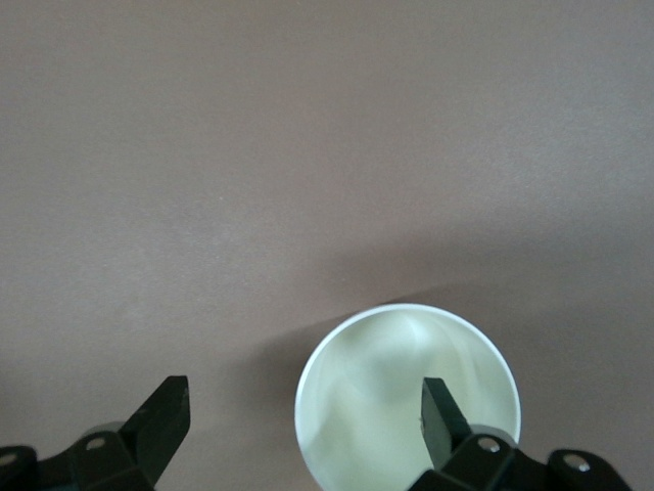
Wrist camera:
**Looking down the gripper's axis, how far ahead of the tips is the cup @ (408,393)?
[A] 1.8in
[B] 2.9in**
[A] 1.8in

**In which lateral direction, left or right, does the cup @ (408,393) sit relative to the gripper?
[A] left
[B] right**
[B] right

